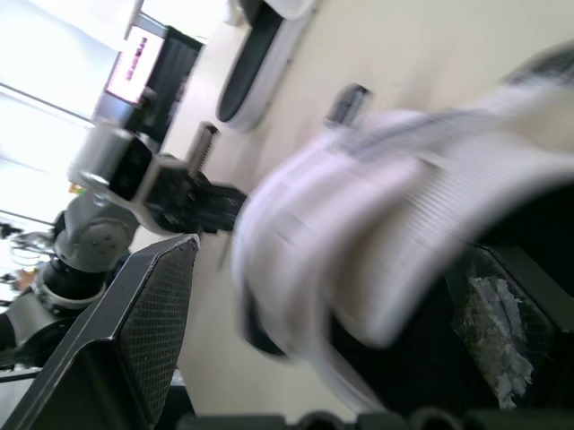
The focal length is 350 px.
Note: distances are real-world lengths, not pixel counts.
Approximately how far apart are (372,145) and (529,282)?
5.4cm

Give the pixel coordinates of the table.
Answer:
(404, 54)

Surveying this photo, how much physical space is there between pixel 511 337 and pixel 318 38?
0.29 meters

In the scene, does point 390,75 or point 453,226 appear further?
point 390,75

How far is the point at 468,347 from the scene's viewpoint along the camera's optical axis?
0.277 ft

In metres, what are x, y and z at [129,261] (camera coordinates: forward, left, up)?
(0.076, 0.035, -0.010)

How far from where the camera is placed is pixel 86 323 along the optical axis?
61mm

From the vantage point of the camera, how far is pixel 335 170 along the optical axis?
0.337ft

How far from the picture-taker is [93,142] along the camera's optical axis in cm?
22.4

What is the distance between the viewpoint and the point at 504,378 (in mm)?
71

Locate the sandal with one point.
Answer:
(378,223)

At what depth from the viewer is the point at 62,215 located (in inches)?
12.93

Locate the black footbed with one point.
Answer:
[395,359]

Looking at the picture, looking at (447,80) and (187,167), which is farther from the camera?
(187,167)

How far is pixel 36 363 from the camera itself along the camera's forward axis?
31.3cm

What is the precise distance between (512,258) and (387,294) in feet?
0.09

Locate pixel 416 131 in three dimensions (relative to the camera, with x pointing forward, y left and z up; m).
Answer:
(0.098, -0.036, 0.024)

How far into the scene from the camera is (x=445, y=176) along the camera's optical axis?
8.5cm

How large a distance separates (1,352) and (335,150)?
35.3 centimetres

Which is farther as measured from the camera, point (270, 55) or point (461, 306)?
point (270, 55)
